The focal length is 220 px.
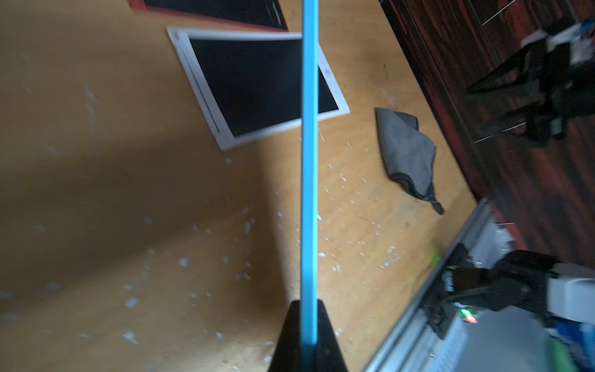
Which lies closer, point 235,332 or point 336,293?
point 235,332

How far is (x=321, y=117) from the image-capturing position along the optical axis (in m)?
0.375

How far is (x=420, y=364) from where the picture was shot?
340mm

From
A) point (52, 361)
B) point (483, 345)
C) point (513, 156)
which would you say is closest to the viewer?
point (52, 361)

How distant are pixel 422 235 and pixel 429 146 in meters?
0.183

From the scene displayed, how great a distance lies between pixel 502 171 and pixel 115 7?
815 millimetres

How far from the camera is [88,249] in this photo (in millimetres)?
198

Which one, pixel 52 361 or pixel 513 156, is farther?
pixel 513 156

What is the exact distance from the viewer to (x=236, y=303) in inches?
9.52

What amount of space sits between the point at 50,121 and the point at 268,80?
24.6cm

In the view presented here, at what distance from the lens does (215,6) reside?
12.85 inches

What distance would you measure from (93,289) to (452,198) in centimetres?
64.5

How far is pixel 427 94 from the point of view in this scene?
1.990ft

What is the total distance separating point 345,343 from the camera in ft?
0.957

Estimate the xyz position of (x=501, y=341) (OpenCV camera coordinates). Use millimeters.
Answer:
(437, 312, 455)

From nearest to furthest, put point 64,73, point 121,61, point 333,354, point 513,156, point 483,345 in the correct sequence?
point 333,354, point 64,73, point 121,61, point 483,345, point 513,156

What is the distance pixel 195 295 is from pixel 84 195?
0.136 meters

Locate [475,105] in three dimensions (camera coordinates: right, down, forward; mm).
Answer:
(452, -192, 544)

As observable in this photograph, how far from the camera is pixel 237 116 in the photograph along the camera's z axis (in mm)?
296

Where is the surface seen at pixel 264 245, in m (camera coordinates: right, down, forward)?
(-0.041, 0.070, 0.273)

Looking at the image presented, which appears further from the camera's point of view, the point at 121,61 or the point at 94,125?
the point at 121,61

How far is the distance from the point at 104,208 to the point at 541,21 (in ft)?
2.563

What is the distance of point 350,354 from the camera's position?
0.291 meters
